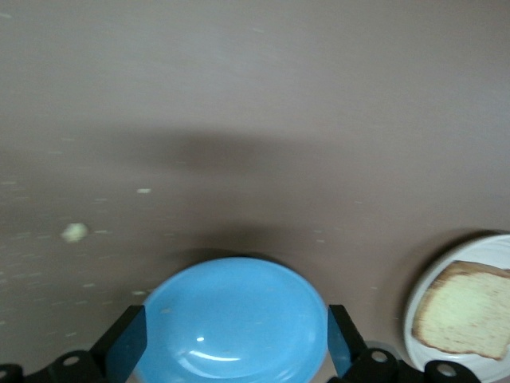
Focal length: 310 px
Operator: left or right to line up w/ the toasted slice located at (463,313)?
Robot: Right, I think.
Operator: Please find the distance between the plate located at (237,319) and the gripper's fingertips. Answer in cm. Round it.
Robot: It's 18 cm.
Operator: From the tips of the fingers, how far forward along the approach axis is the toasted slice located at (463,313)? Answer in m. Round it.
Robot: 0.19 m forward.
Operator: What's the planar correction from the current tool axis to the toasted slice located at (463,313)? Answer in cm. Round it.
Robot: Shift 26 cm right and 10 cm down.
